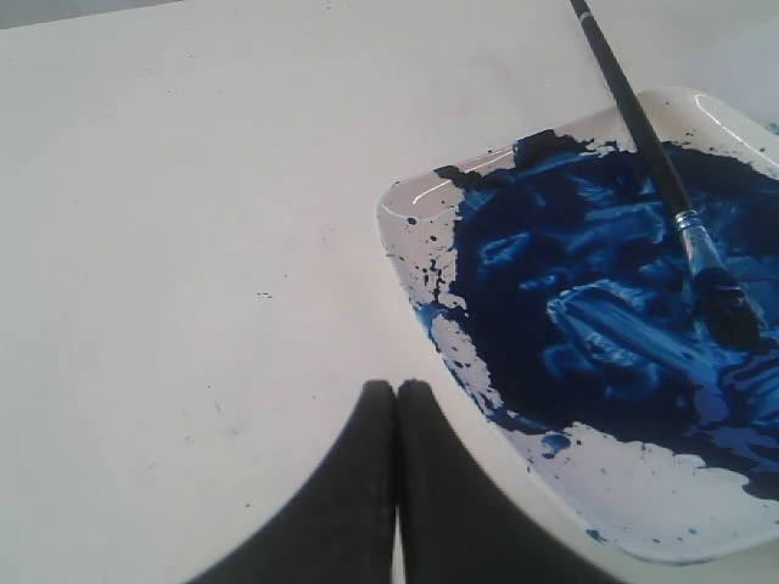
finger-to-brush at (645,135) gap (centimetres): 27.1
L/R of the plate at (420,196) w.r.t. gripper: right
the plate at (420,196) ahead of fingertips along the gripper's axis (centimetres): 20.1
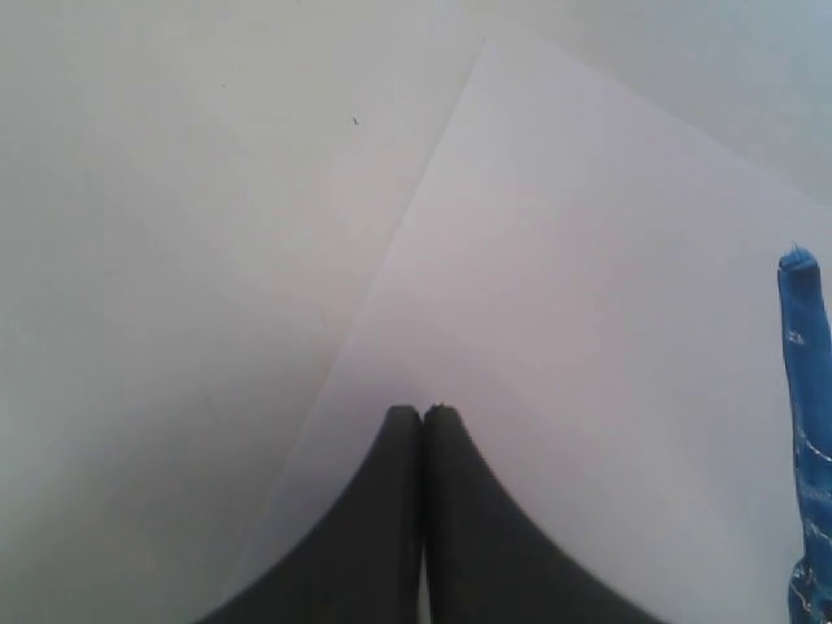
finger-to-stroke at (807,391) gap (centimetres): 11.7
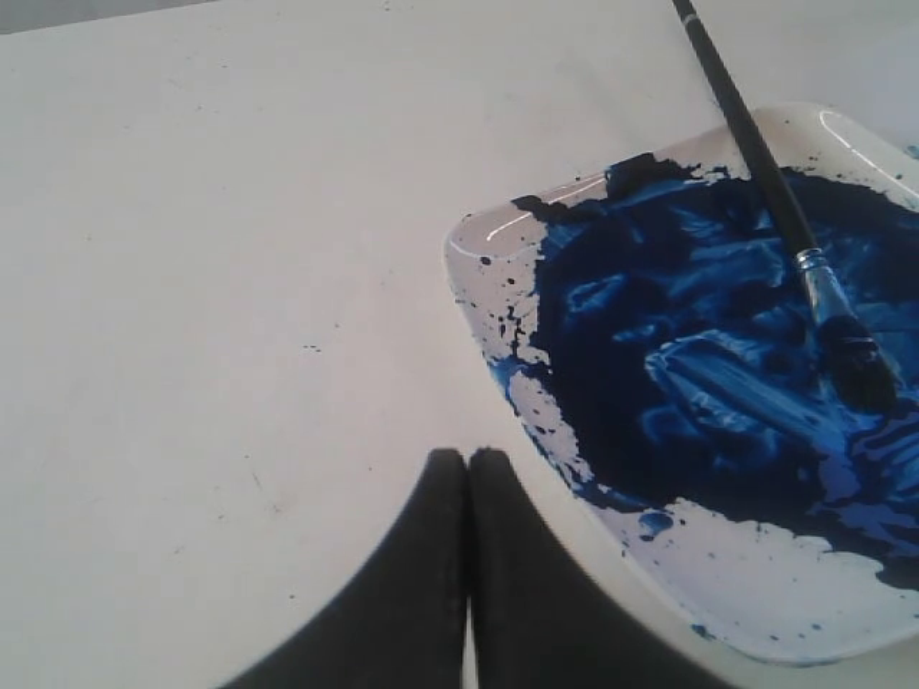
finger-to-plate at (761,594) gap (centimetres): 12.8
